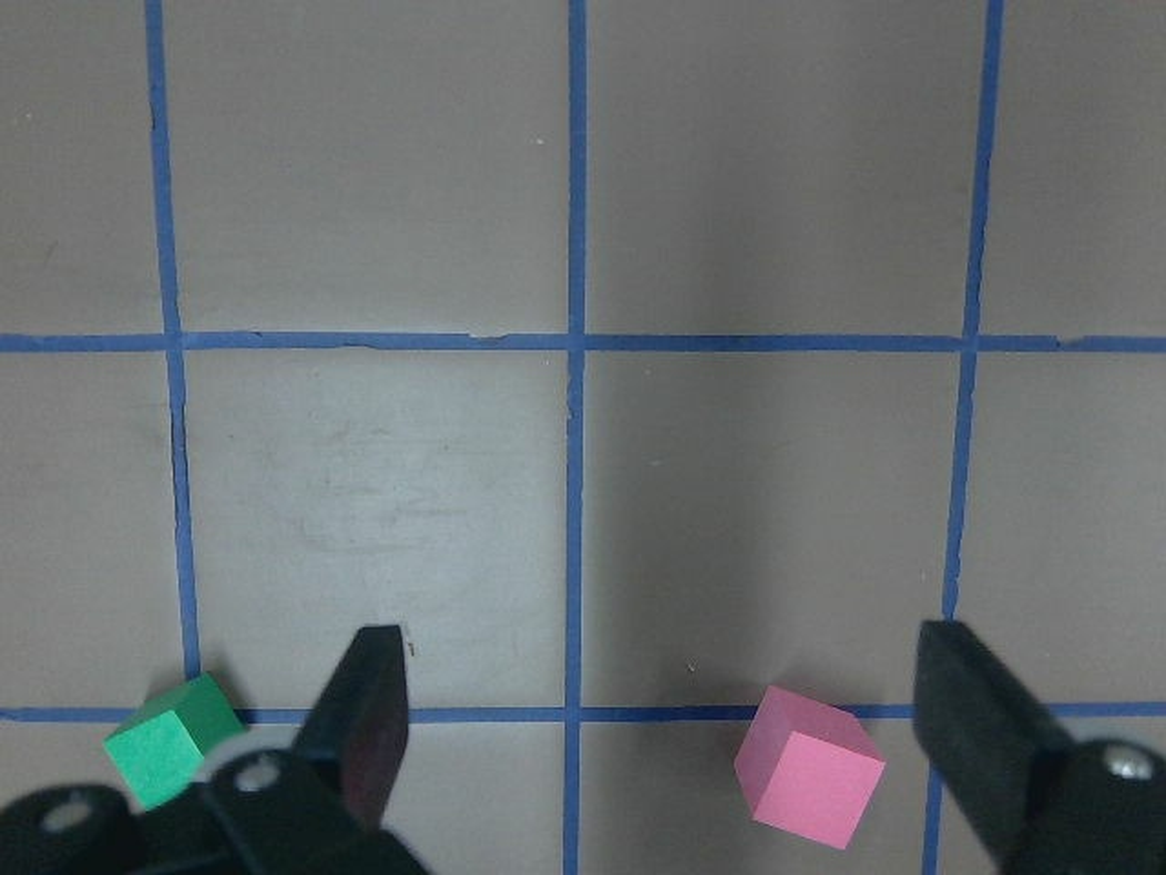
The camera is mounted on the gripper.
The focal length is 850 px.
The width across the pink cube at (x=809, y=764) works out to 8.4cm.
From where the picture was taken, the green cube at (x=173, y=739) is about 48.7cm away.
Measured point to point, the green cube at (x=173, y=739) and the pink cube at (x=809, y=764) are 36.5cm apart.
